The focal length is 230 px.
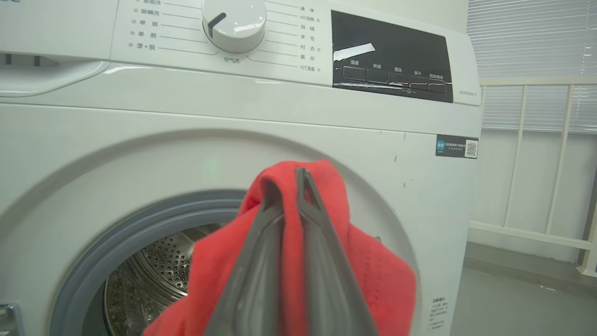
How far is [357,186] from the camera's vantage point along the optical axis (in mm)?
253

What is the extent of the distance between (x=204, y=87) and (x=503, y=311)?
1.401 meters

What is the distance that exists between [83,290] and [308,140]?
25.8cm

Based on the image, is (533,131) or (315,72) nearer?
(315,72)

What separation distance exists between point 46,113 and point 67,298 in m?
0.173

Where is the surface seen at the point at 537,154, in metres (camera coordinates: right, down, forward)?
(1.346, -0.044, 1.249)

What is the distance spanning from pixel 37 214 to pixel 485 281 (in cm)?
162.2

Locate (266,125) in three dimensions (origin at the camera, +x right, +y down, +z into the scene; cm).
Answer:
(-2.8, -3.4, 21.6)

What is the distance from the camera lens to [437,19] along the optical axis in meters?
0.302

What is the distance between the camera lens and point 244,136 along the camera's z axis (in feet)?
0.714

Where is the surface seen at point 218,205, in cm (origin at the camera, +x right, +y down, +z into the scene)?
(-7.7, 4.3, 23.0)

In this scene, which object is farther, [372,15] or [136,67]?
[372,15]

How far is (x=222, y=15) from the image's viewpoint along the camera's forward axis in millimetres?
185

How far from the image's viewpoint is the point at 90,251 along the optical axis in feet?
0.688

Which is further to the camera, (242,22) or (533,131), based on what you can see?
(533,131)

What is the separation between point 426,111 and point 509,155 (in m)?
1.511

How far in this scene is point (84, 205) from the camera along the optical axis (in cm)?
20.4

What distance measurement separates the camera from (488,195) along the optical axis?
1385mm

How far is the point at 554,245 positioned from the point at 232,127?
1.886 meters

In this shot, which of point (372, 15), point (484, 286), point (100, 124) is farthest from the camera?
point (484, 286)

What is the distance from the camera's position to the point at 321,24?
229mm

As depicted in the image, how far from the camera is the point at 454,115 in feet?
0.875

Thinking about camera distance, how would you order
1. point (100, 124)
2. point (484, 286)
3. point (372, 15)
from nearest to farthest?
point (100, 124) → point (372, 15) → point (484, 286)
